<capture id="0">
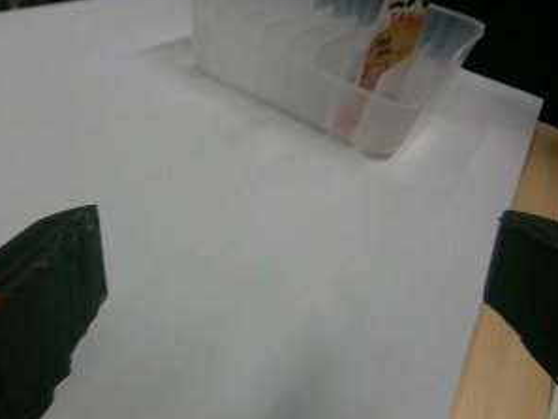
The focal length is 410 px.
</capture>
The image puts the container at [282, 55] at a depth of 32.2 centimetres.
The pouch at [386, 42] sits 32.4 centimetres from the camera.
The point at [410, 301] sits 22.9 centimetres from the camera.
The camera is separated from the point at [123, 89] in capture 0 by 33.4 centimetres.
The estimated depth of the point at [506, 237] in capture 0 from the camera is 7.7 centimetres.
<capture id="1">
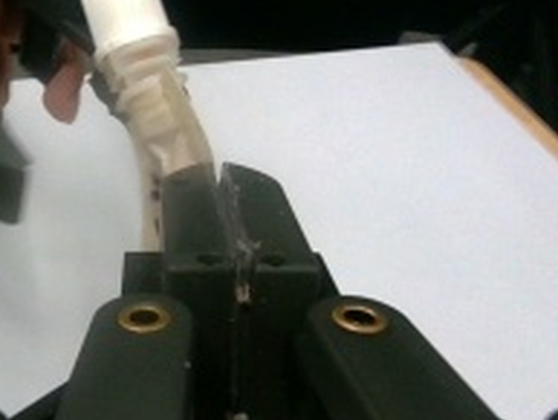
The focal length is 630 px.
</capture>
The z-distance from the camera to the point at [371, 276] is 46.1 centimetres.
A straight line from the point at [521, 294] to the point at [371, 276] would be 10.3 centimetres long.
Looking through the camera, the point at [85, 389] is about 5.9 centimetres away.
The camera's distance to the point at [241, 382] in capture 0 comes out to 17.4 centimetres.
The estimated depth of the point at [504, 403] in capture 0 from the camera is 21.3 centimetres.
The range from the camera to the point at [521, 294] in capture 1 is 47.6 centimetres.
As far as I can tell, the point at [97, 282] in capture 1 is 41.1 centimetres from the camera.
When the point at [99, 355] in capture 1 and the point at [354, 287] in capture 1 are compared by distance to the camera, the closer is the point at [99, 355] in capture 1.
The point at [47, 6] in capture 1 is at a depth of 19.5 centimetres.
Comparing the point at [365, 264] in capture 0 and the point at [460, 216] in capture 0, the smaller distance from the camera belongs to the point at [365, 264] in capture 0.
